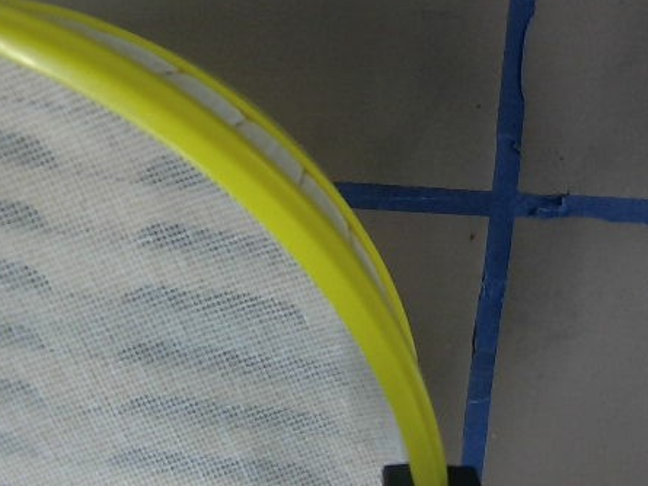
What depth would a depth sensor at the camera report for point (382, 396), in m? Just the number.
0.153
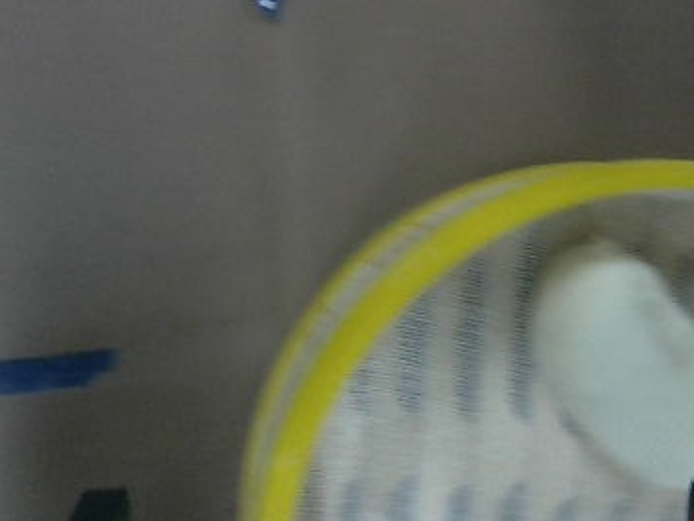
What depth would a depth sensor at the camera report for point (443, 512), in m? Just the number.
0.254
